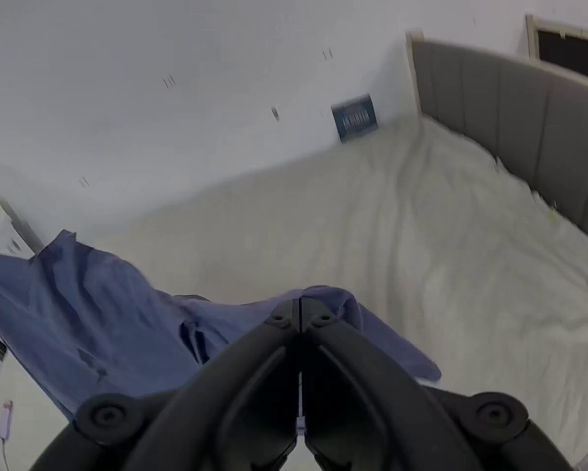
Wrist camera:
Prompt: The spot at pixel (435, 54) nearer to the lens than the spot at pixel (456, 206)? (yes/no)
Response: no

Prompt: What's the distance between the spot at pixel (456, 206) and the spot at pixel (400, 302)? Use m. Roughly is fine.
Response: The vector from the spot at pixel (456, 206) to the spot at pixel (400, 302) has a length of 0.28 metres.

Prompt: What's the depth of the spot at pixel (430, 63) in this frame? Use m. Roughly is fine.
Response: Seen from the camera, the spot at pixel (430, 63) lies at a depth of 0.75 metres.

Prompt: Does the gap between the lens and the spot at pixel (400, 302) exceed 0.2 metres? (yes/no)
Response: yes

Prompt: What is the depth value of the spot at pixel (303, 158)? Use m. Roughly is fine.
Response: In camera coordinates, the spot at pixel (303, 158) has a depth of 1.07 metres.

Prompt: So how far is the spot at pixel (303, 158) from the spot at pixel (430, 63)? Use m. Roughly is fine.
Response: Straight-line distance, the spot at pixel (303, 158) to the spot at pixel (430, 63): 0.60 metres.

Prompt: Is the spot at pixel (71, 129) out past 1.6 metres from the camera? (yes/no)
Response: no

